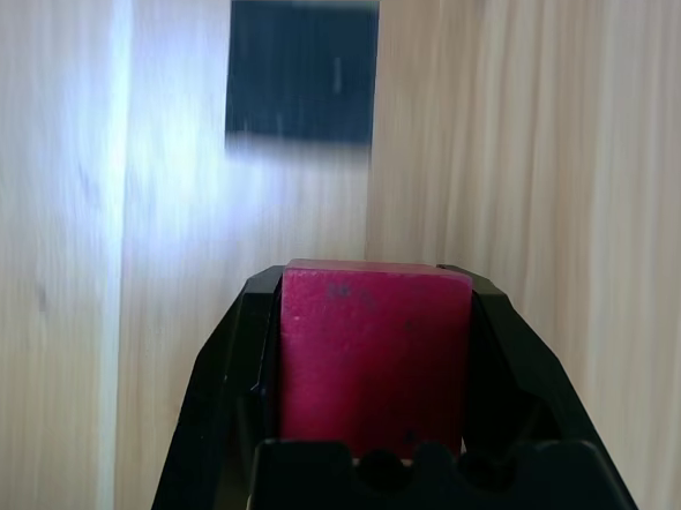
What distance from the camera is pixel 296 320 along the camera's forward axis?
101mm

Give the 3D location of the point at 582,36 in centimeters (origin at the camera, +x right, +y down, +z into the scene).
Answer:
(9.1, -8.2, 17.4)

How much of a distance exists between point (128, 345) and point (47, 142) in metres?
0.076

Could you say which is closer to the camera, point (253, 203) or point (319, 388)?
point (319, 388)

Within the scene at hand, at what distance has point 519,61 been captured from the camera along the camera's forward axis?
172 millimetres

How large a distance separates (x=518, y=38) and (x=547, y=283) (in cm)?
9.2

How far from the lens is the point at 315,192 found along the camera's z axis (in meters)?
0.164

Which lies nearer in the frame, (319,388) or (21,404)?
(319,388)

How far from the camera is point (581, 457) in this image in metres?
0.062

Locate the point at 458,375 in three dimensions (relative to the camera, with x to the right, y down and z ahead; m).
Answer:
(0.026, 0.027, 0.103)

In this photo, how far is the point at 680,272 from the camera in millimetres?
179

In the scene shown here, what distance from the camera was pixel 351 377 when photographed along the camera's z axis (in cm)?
10.1

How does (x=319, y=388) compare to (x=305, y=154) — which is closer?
(x=319, y=388)

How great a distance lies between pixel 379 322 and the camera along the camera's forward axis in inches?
4.00

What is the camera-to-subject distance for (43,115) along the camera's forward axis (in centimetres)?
15.3

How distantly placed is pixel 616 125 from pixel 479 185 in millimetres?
59

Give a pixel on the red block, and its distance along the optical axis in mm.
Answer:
(375, 352), 102 mm

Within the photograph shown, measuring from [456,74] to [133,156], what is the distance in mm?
120
